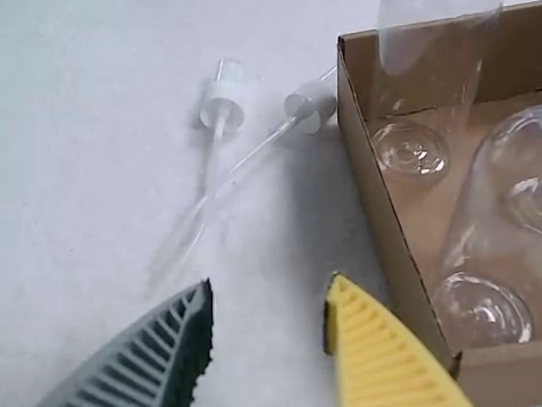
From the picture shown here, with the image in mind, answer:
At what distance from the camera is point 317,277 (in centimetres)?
21.3

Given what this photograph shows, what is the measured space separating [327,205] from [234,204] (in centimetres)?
4.2

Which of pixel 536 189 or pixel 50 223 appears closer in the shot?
pixel 536 189

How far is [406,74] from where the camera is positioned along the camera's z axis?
0.198 m

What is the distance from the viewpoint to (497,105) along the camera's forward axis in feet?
0.857

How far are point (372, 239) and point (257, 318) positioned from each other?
60 mm

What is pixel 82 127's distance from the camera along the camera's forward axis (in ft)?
0.857

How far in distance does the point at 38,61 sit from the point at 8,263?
131mm

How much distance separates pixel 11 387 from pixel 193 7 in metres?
0.231

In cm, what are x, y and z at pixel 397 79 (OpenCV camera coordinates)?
(4.8, -4.8, 20.2)

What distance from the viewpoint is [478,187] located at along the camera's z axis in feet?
0.473

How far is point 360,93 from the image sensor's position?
23.5cm

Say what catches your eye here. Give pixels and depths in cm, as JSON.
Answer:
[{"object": "standing bottle", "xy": [438, 0], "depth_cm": 17.1}]

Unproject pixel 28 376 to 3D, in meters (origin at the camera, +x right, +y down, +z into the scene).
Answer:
(-0.091, 0.066, 0.192)

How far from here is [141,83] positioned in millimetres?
278

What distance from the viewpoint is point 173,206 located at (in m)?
0.234

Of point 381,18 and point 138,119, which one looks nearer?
point 381,18
